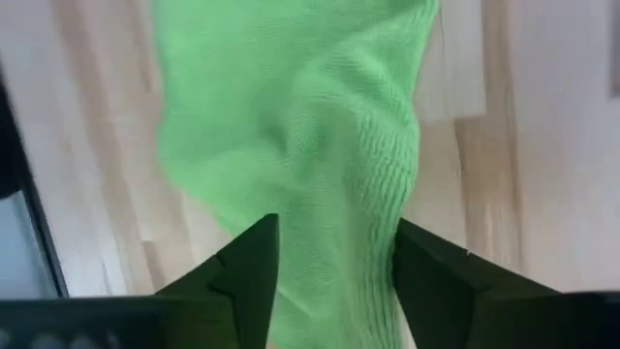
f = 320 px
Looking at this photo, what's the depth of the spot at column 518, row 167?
14.1 cm
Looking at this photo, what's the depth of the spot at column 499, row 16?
13.2 cm
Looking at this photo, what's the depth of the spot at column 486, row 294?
5.9 cm
